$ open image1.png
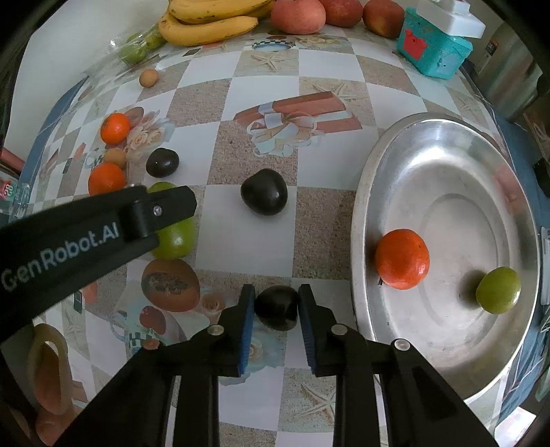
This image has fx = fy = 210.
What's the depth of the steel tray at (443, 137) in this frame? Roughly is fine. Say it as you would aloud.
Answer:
five inches
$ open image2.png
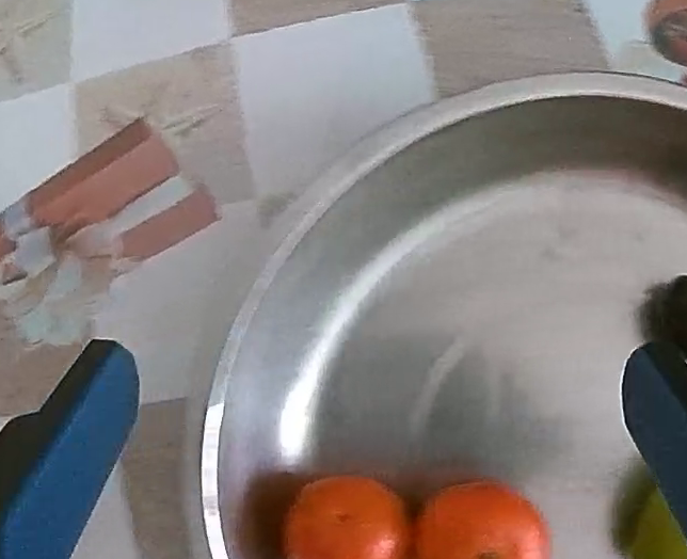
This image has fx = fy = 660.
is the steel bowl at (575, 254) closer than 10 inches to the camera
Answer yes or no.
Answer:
yes
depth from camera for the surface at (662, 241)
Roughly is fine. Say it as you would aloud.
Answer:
eight inches
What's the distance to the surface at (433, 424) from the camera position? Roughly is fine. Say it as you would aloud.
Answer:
eight inches
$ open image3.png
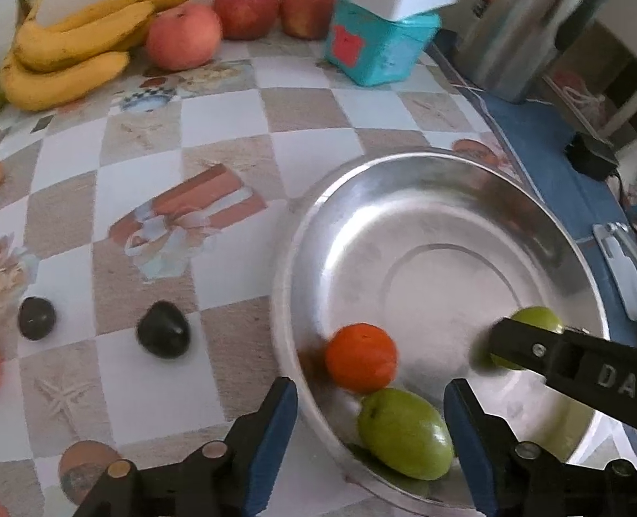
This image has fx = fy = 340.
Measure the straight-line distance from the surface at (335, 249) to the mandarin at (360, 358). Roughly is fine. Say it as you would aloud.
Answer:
three inches
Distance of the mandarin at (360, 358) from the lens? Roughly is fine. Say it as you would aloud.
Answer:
six inches
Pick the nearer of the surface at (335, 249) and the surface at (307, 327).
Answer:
the surface at (307, 327)
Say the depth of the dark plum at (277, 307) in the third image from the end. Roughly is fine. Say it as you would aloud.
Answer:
four inches
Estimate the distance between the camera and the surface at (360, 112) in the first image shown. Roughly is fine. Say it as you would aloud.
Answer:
six inches
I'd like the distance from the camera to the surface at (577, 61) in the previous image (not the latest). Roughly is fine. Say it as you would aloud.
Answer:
eight inches
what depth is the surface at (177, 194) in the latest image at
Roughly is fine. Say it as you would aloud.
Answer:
eight inches
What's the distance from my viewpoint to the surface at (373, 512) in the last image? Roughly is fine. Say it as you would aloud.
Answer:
six inches
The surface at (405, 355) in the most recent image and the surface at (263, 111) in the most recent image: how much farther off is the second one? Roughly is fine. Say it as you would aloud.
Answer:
three inches
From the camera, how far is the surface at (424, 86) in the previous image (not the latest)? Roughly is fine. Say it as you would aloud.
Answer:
nine inches
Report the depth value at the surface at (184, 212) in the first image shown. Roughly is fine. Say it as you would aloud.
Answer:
four inches
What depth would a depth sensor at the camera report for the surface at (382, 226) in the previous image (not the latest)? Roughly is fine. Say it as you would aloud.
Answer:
eight inches
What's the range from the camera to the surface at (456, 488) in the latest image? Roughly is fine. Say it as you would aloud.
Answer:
six inches
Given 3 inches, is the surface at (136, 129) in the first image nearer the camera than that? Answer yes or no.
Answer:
no
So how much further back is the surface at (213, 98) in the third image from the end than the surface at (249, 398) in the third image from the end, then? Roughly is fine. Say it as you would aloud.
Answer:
two inches
